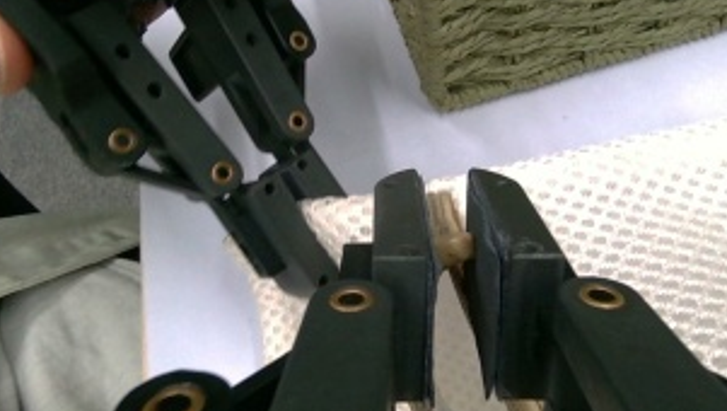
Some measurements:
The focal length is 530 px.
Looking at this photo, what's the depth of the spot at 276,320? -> Depth: 15.3 centimeters.
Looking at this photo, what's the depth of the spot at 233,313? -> Depth: 17.8 centimeters.
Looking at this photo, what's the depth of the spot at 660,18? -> Depth: 17.4 centimeters.
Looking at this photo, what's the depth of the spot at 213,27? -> Depth: 12.7 centimeters.
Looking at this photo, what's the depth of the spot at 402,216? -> Depth: 8.5 centimeters.
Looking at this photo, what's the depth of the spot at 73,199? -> Depth: 109.5 centimeters.
